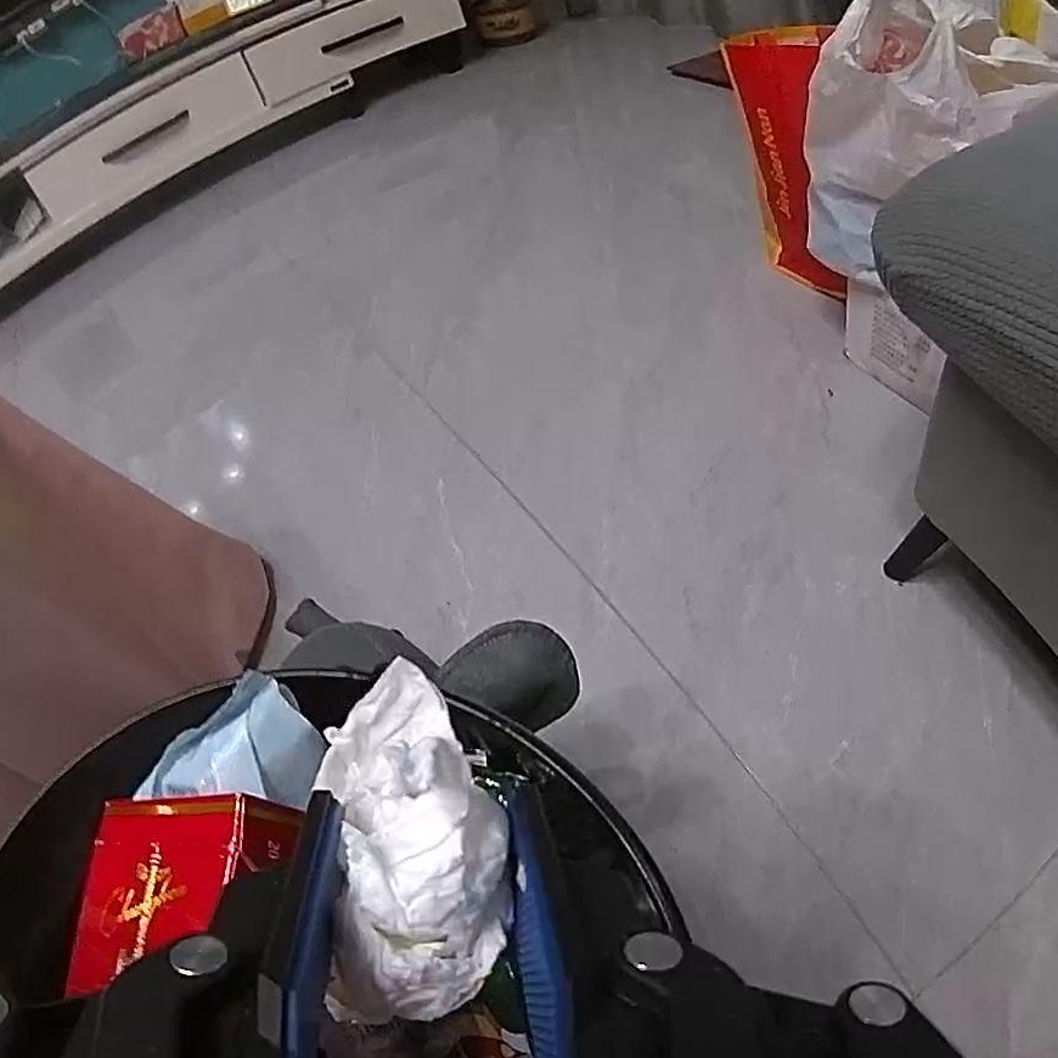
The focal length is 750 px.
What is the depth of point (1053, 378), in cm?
26.9
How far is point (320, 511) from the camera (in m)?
0.85
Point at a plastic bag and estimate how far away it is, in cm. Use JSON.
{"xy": [917, 72], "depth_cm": 39.2}
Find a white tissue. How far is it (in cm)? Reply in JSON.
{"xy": [425, 906], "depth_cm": 9.9}
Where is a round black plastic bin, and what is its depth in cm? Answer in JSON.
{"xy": [32, 862], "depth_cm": 20.9}
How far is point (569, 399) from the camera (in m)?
0.84
